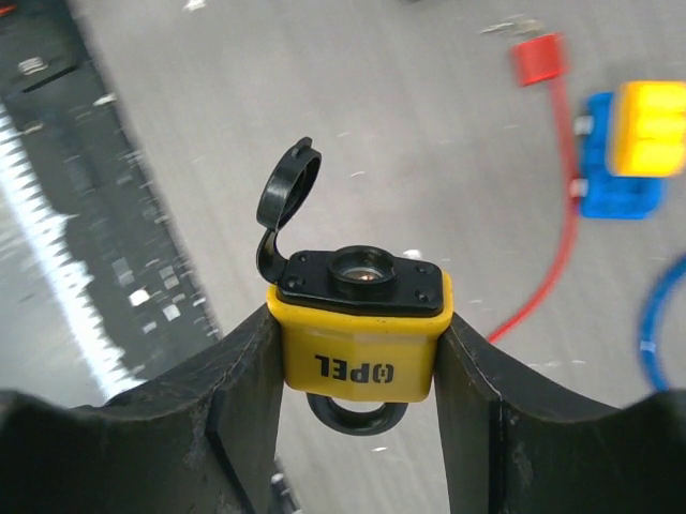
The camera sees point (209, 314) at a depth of 17 inches.
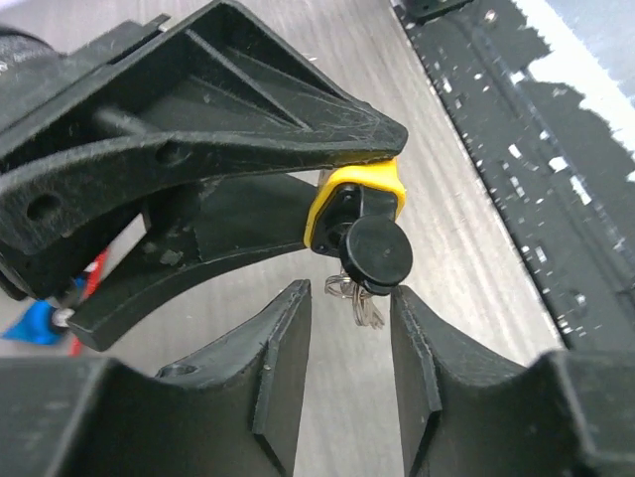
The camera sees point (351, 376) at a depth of 11 inches.
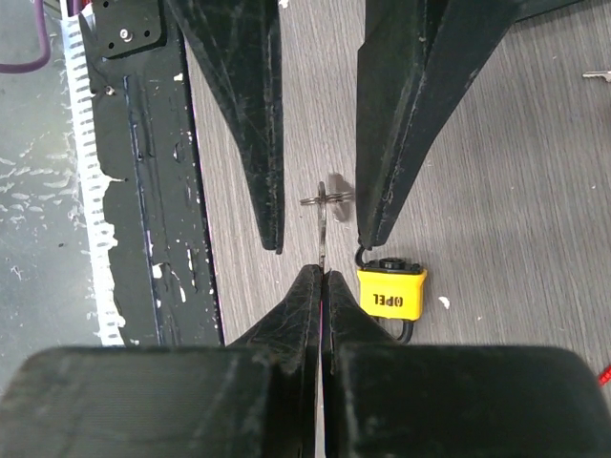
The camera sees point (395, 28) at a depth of 3 inches.
